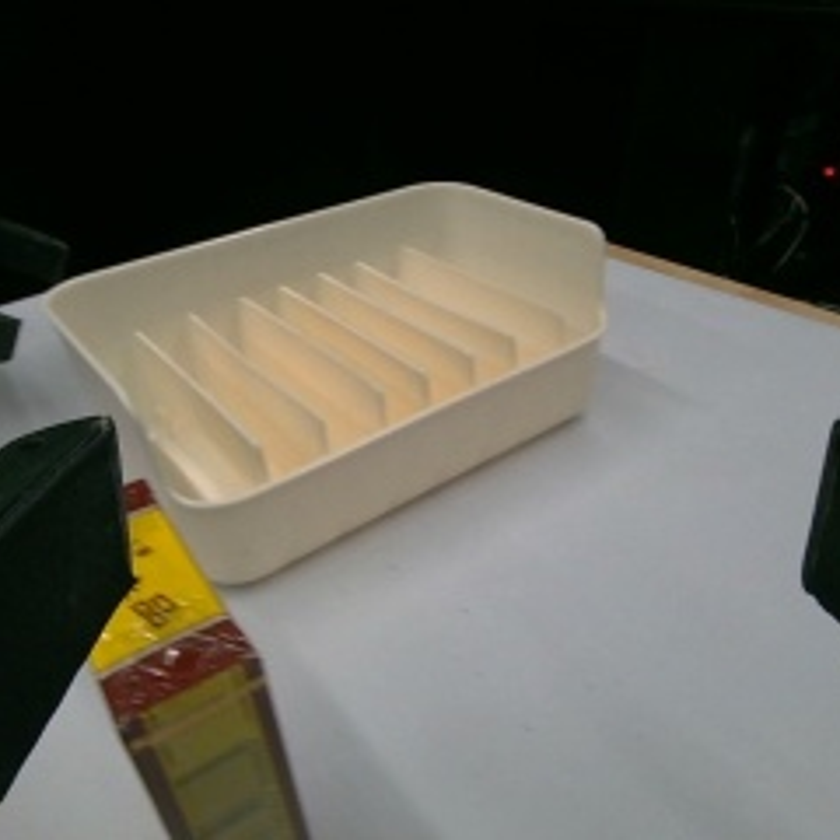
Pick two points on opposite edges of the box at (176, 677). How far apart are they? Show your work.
Physical size ≈ 2.3 cm
Opposite edges: (106, 706), (252, 647)
Size in the image = √((252 − 106)² + (706 − 647)²) = 157 px
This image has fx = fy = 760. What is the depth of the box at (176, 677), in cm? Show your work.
Depth = focal length × physical size / size in the image = 760 × 2.3 / 157 = 11.1 cm
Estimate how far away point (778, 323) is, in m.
0.459
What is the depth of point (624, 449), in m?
0.361
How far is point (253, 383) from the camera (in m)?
0.322
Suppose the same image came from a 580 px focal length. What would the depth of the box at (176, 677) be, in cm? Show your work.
Depth = focal length × physical size / size in the image = 580 × 2.3 / 157 = 8.5 cm
